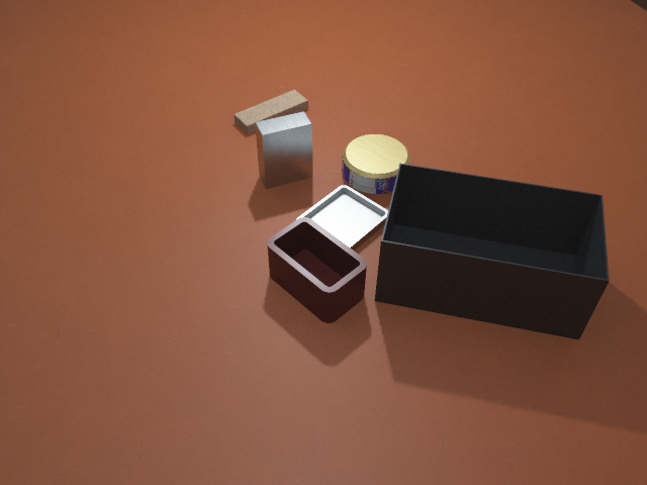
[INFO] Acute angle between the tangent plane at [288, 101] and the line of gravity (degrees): 89
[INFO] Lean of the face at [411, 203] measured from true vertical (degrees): 0
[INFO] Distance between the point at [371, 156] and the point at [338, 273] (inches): 6.9
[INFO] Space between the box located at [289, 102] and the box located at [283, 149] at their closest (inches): 3.4
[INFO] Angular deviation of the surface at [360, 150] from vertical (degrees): 90
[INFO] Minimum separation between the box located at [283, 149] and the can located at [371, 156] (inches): 1.5
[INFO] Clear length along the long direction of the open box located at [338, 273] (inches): 3.4
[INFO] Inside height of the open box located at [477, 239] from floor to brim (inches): 3.7
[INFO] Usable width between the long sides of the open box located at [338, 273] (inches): 1.9
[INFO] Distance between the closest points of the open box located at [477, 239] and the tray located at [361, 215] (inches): 0.2
